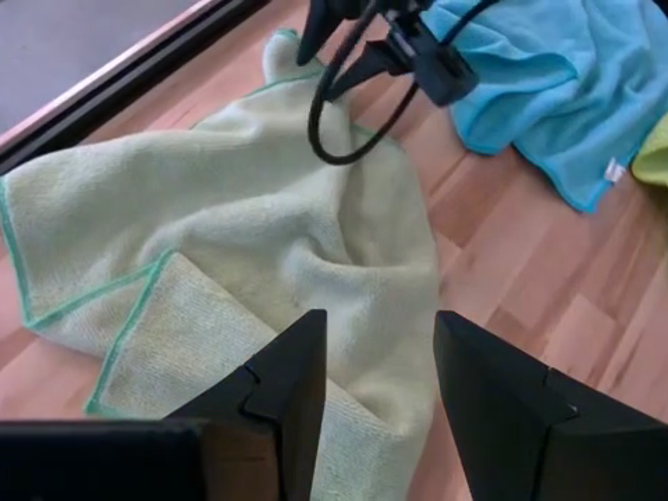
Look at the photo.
* **the point at (224,387) depth estimate (cm):** 6.7
* **the point at (255,195) camera distance (cm):** 31.6
* **the point at (444,237) z-depth (cm):** 34.1
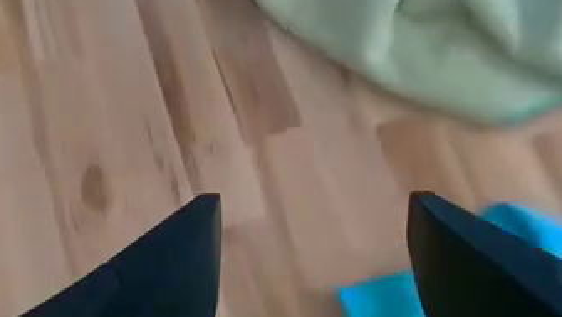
* **the point at (348,12) depth estimate (cm):** 37.6
* **the point at (34,36) camera distance (cm):** 41.2
* **the point at (47,259) z-depth (cm):** 36.8
